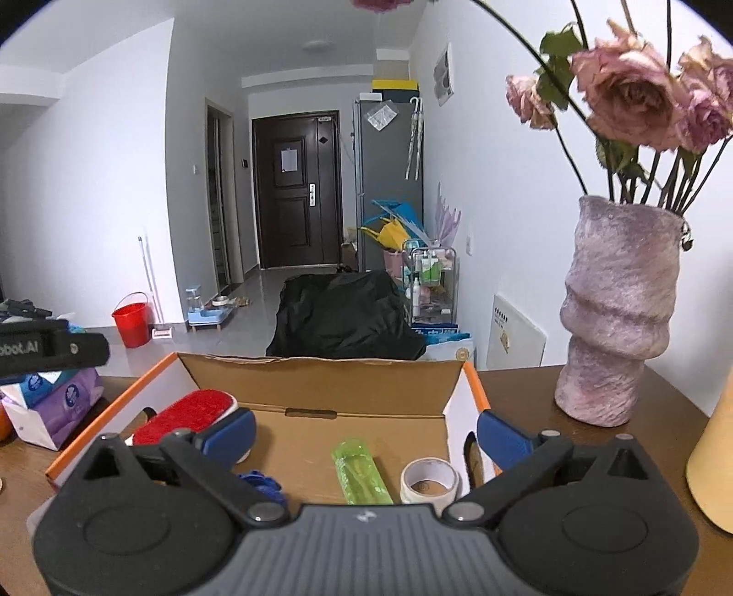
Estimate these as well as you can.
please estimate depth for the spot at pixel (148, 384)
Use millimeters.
304 millimeters
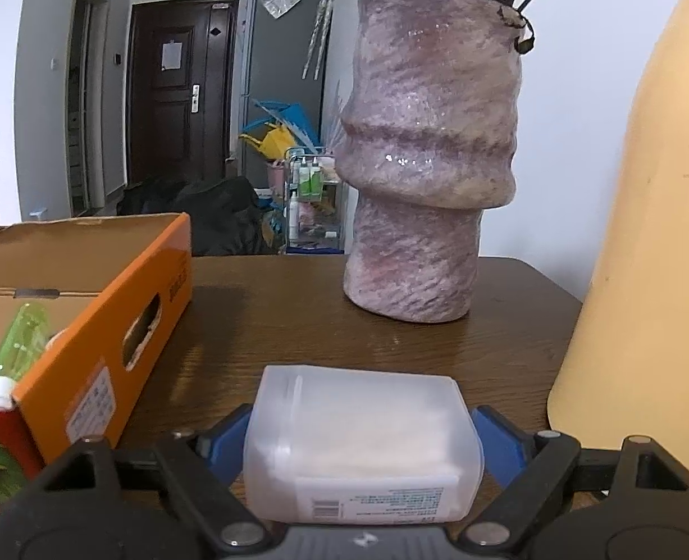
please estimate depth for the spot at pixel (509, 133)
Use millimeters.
261 millimeters
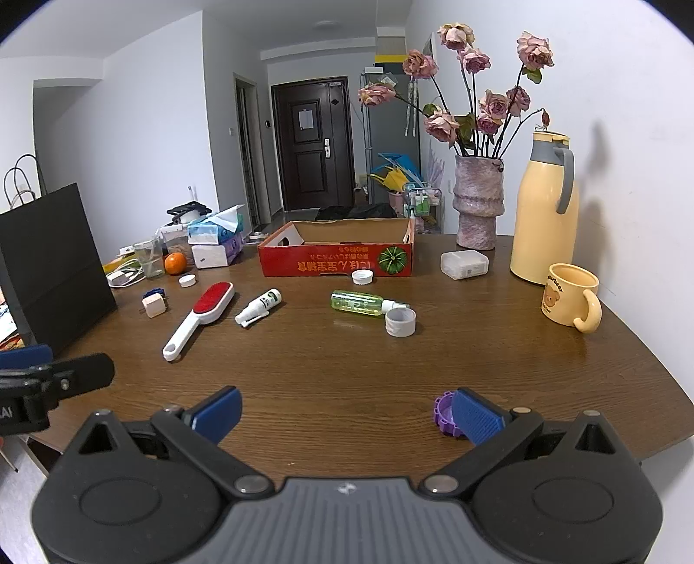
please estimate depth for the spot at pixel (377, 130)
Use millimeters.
2932 millimeters
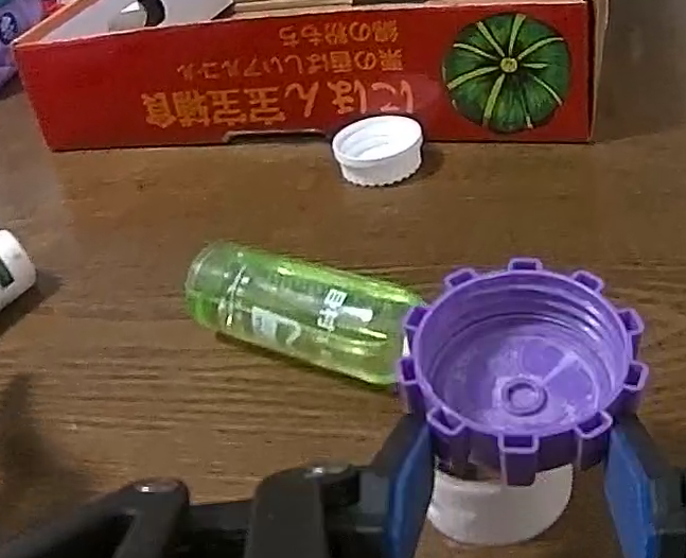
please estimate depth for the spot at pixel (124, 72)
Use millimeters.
417 millimeters
